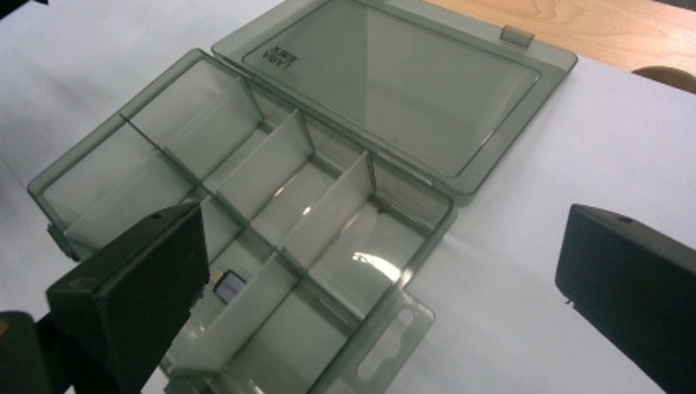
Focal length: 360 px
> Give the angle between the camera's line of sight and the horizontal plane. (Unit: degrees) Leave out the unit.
62
